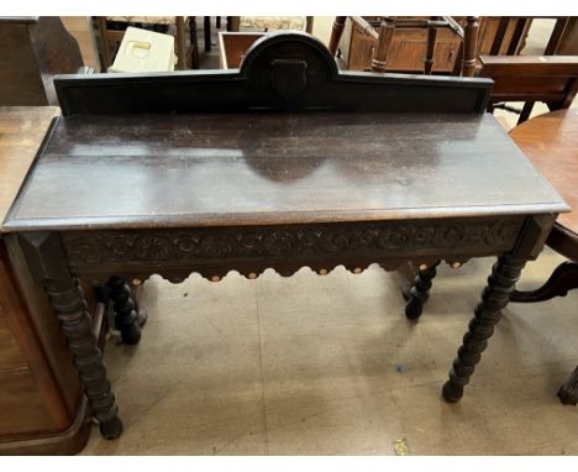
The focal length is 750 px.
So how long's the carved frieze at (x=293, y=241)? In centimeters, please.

112.5 cm

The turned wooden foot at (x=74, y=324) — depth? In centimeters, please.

194.7 cm

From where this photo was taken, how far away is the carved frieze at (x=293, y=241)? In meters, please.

1.880 m

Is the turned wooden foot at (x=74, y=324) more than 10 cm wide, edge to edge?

nope

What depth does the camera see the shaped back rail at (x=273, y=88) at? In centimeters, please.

207.3 cm

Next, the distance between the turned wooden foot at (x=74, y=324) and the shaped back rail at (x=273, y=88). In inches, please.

32.6 in

